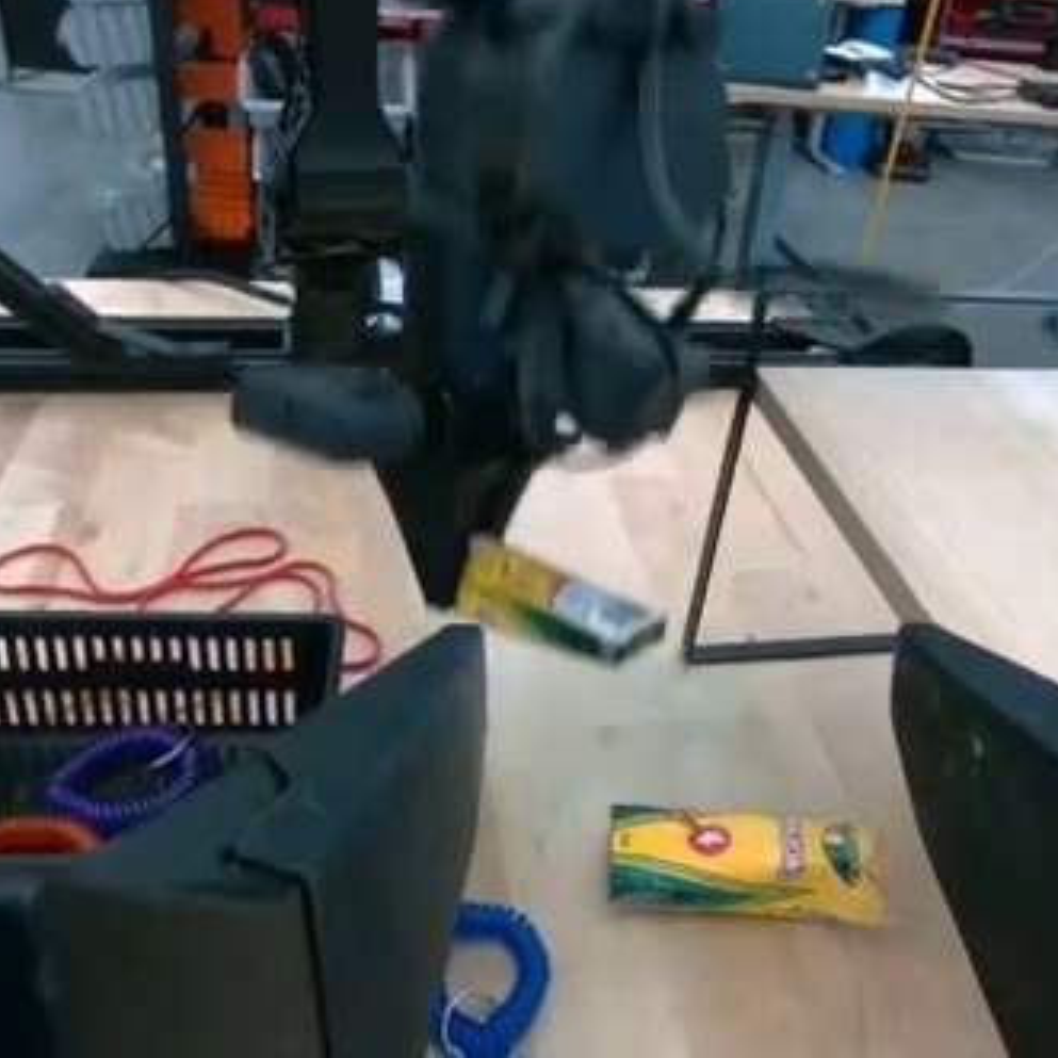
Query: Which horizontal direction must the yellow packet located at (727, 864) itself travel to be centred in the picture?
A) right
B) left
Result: B
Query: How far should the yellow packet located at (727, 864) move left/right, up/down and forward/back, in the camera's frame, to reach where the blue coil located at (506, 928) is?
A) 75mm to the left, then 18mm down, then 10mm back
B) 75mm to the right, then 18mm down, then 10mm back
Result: A
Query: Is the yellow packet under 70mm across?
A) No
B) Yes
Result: B
